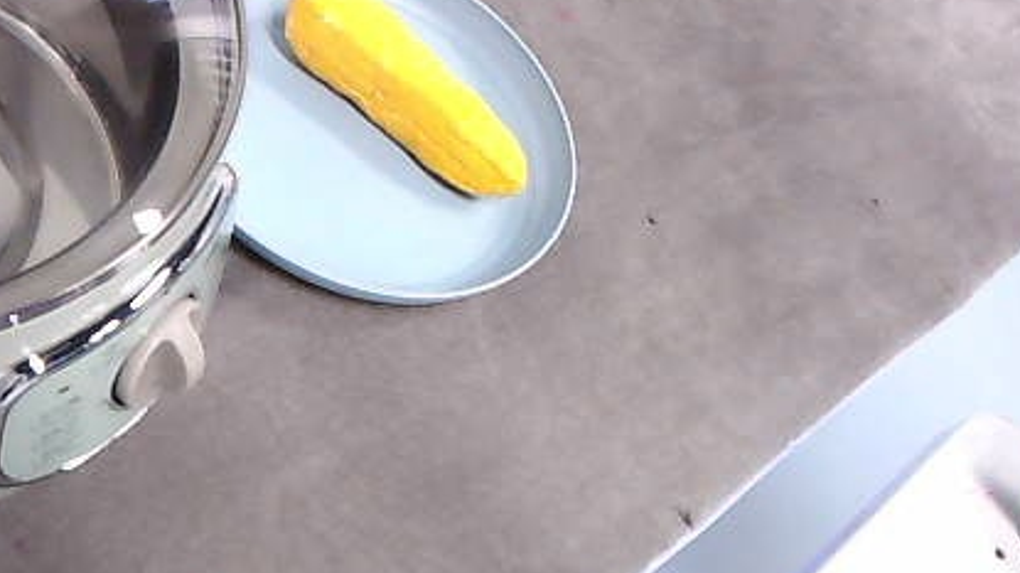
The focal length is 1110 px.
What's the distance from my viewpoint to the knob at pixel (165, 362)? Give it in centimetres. 33.8 cm
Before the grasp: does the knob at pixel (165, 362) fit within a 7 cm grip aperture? yep
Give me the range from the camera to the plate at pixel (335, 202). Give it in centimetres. 49.2 cm
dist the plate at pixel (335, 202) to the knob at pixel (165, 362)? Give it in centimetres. 18.1 cm
